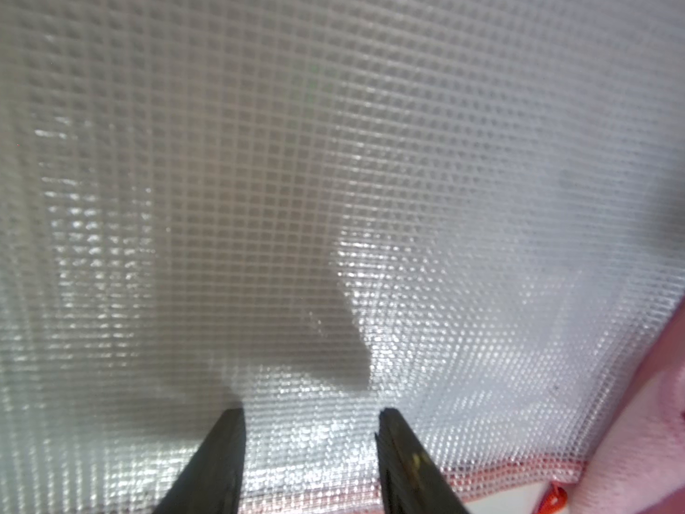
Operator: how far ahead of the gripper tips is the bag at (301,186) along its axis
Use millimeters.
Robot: 18 millimeters.
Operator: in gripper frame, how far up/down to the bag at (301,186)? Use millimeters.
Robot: Up 64 millimeters.
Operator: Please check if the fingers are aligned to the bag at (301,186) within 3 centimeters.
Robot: No.
